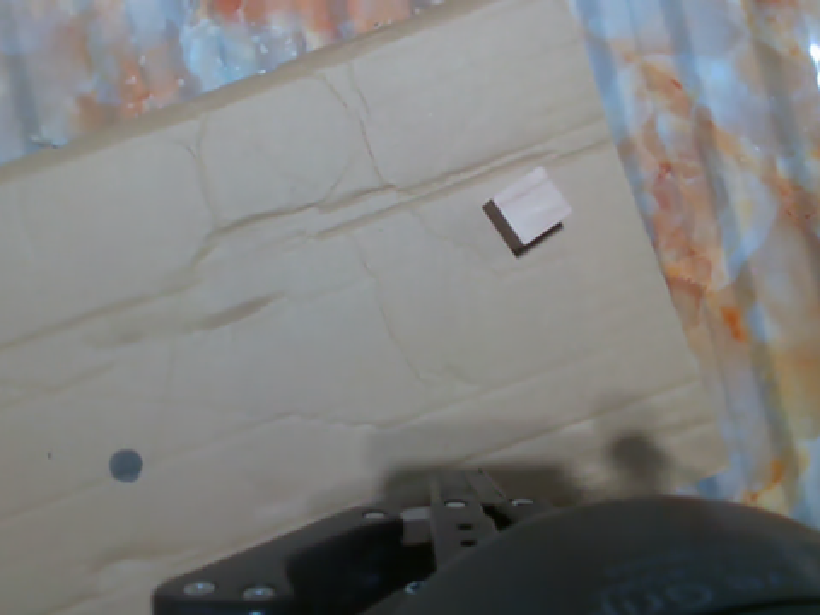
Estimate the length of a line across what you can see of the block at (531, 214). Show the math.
Actual size ≈ 3.0 cm
Edge pixels: (511, 186), (546, 234)
Size in the image = sqrt((546 - 511)^2 + (234 - 186)^2) = 59 px
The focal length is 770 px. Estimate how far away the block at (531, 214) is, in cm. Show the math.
Depth = focal length * actual size / size in the image = 770 * 3.0 / 59 = 39.2 cm
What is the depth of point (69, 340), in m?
0.425
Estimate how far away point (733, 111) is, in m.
0.430
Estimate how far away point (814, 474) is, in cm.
42.3
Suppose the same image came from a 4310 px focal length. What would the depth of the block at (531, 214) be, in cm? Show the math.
Depth = focal length * actual size / size in the image = 4310 * 3.0 / 59 = 219.2 cm
